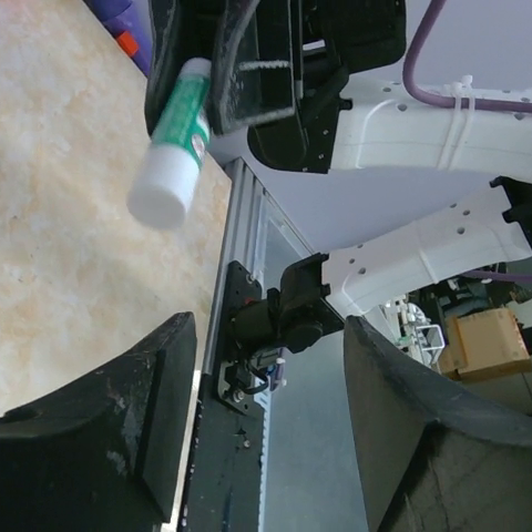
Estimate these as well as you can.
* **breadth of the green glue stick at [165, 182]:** 19 mm
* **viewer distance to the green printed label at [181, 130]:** 164 mm
